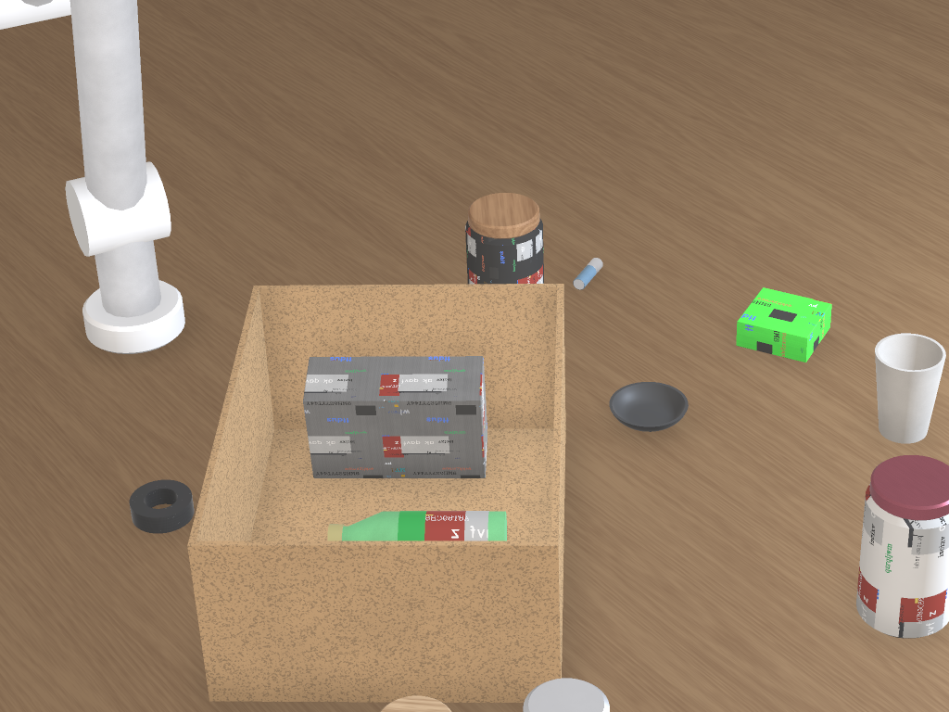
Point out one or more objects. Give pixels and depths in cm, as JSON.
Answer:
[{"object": "battery", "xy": [588, 273], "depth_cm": 231.7}, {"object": "jar", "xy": [905, 548], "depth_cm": 175.6}]

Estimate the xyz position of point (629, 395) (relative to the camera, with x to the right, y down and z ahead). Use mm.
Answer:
(158, 40, 2121)

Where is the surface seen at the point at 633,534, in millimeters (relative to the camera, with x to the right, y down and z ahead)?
(149, 167, 1951)

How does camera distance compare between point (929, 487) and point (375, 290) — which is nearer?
point (929, 487)

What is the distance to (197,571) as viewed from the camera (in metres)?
1.703

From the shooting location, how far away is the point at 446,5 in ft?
9.730

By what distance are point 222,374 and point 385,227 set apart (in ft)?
1.110

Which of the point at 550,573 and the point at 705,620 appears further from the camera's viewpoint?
the point at 705,620

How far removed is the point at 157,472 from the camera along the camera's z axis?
2059 millimetres

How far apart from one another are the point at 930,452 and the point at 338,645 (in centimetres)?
65.1

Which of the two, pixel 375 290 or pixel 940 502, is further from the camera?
pixel 375 290

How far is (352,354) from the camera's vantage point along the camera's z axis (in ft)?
6.736

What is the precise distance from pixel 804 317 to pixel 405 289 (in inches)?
17.85

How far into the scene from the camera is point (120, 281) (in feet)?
7.252

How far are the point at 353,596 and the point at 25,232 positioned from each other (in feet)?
3.072

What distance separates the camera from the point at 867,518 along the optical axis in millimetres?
1776

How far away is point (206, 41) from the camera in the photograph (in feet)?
9.494

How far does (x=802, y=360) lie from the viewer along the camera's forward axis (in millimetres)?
2178
